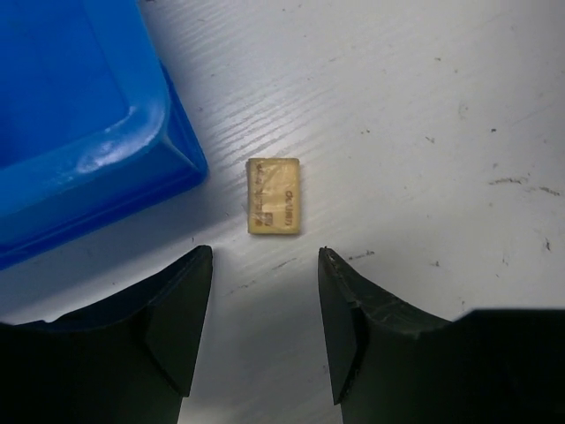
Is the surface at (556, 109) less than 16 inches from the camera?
Yes

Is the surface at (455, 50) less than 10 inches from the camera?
Yes

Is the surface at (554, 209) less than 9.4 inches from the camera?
Yes

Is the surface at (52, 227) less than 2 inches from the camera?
No

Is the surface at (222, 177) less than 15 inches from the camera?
Yes

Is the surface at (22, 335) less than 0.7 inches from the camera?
No

